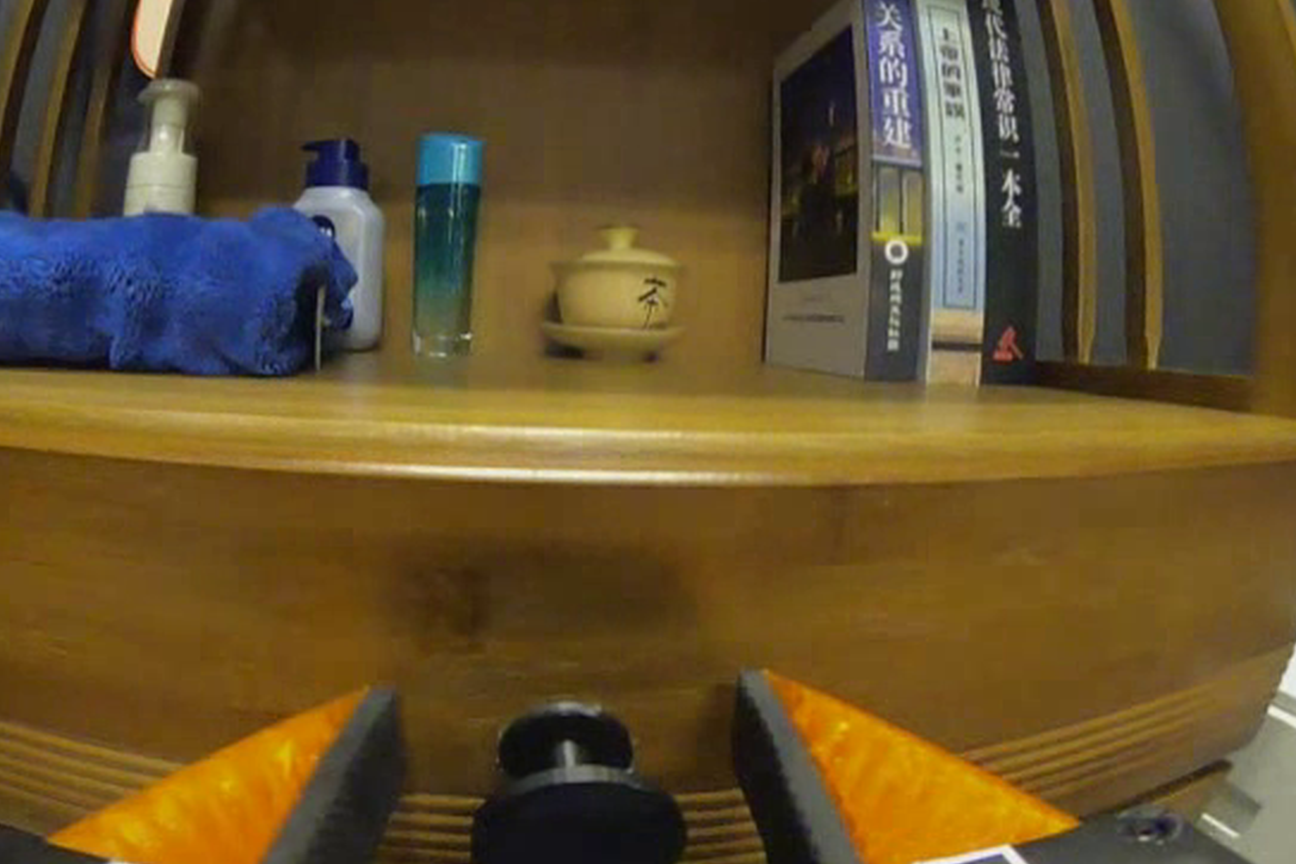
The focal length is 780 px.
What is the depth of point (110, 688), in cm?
15.8
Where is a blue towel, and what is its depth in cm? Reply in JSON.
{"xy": [156, 292], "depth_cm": 22.9}
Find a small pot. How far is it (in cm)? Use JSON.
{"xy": [624, 280], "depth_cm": 45.0}
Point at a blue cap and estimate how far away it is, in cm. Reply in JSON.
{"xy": [442, 149], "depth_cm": 44.0}
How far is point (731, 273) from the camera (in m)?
0.543
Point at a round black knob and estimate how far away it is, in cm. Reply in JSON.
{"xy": [581, 824], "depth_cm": 12.3}
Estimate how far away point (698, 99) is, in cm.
52.7
